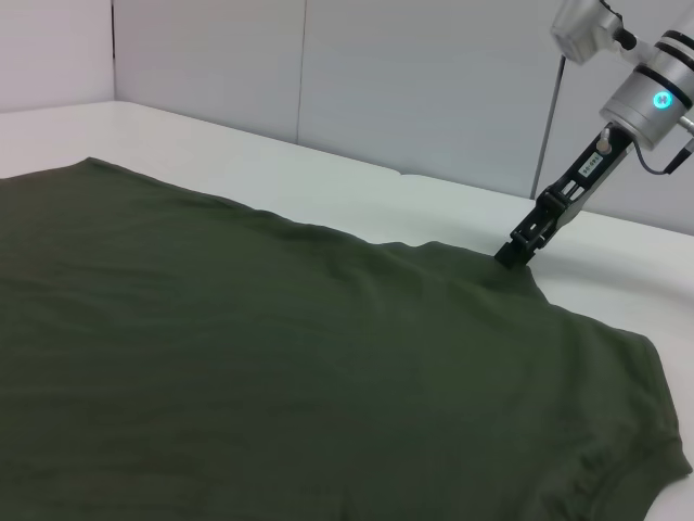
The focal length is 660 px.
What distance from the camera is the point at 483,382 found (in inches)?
16.94

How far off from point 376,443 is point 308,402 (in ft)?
0.17

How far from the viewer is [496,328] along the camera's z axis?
0.50m

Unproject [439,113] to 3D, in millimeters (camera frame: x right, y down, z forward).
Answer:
(132, -200, 870)

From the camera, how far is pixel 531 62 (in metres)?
0.79

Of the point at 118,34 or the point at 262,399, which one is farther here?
the point at 118,34

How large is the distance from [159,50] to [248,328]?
2.440 feet

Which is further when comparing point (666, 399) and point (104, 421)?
point (666, 399)

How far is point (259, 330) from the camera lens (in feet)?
1.52

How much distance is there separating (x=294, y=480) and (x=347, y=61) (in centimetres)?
69.8

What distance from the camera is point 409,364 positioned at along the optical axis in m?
0.44

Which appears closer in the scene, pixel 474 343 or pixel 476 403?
pixel 476 403

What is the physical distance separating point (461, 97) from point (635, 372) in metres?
0.49

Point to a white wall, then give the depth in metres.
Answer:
(380, 76), 0.894 metres

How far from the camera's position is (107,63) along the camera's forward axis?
1094mm

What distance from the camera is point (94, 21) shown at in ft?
3.45

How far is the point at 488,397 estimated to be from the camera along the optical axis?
41.5 centimetres

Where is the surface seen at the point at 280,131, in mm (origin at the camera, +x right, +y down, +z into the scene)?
(-90, -203, 1004)
